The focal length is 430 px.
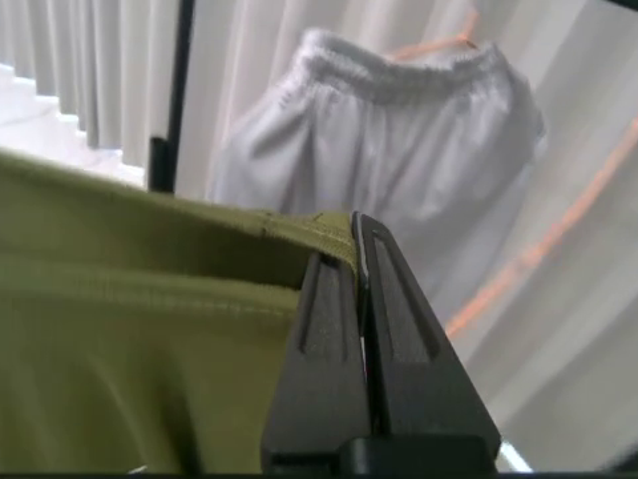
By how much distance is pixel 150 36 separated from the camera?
1.437 m

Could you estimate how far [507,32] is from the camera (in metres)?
0.840

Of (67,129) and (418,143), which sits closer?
(418,143)

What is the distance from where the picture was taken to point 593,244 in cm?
88.9

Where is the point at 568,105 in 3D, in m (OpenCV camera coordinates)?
(0.489, -0.263, 0.838)

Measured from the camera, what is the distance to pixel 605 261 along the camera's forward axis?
2.899ft

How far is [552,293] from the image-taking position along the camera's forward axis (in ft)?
3.181

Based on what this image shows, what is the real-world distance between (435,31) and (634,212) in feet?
1.811

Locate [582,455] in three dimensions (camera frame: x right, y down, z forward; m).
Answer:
(0.665, 0.545, 1.071)

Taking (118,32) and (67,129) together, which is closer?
(118,32)

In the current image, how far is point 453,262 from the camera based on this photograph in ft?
1.708

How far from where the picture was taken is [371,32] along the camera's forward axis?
3.367 ft

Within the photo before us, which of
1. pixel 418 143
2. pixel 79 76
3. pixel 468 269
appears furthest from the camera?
pixel 79 76

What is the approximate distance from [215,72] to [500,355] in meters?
1.182

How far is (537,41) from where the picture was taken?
32.01 inches

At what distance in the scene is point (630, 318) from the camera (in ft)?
2.933

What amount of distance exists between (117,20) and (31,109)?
2.637 feet

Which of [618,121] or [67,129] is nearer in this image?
[618,121]

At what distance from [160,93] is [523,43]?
3.878ft

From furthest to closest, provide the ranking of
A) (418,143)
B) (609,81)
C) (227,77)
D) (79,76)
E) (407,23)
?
(79,76) → (227,77) → (407,23) → (609,81) → (418,143)

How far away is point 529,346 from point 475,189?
2.471 feet

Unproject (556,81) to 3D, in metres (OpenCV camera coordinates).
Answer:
(0.465, -0.309, 0.835)

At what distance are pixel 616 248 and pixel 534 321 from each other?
0.248 meters
